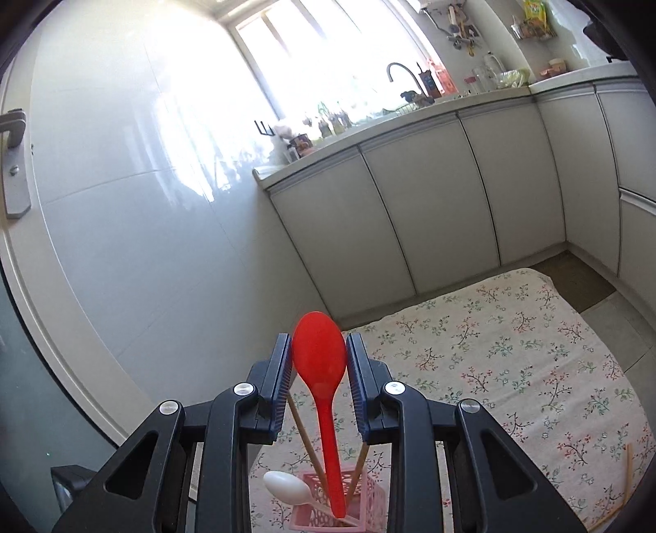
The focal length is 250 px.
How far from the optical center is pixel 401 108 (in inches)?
40.24

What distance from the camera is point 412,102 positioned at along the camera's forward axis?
3.243ft

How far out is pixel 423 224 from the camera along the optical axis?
2.908 ft

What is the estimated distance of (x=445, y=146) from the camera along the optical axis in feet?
2.42

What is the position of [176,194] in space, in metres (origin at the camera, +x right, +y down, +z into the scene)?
(-0.362, -0.207, 0.534)

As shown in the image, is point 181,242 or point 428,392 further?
point 181,242

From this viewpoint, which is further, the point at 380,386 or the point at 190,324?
the point at 190,324

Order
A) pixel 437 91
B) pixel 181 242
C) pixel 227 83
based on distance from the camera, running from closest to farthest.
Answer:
1. pixel 181 242
2. pixel 227 83
3. pixel 437 91

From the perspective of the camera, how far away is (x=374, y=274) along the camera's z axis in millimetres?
1025

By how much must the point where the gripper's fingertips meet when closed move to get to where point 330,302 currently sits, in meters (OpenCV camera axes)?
(0.046, 0.078, 1.008)

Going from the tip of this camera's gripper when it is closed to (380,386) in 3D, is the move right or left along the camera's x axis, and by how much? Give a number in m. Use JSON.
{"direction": "right", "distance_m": 0.020}

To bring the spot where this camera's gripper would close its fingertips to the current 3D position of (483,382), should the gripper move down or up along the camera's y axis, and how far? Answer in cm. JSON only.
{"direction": "down", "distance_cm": 13.0}

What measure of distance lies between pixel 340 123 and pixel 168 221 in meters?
1.21

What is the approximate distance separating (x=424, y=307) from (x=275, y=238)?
60.5cm

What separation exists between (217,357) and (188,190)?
434 millimetres

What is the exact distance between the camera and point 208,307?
21.50 inches

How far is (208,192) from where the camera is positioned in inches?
25.73

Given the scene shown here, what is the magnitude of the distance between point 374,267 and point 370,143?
48.6cm

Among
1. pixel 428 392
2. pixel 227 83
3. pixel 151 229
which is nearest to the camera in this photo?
pixel 428 392

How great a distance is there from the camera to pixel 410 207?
87.1cm

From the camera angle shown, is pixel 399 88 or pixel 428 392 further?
pixel 399 88

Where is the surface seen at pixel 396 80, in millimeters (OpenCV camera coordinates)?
(377, -972, 919)

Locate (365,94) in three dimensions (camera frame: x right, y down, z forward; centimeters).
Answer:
(27.6, -111.3, 122.8)

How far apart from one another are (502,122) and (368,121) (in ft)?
2.70

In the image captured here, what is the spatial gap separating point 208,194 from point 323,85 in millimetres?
1203

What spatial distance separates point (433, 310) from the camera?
0.51 m

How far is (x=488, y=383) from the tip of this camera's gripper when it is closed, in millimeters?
340
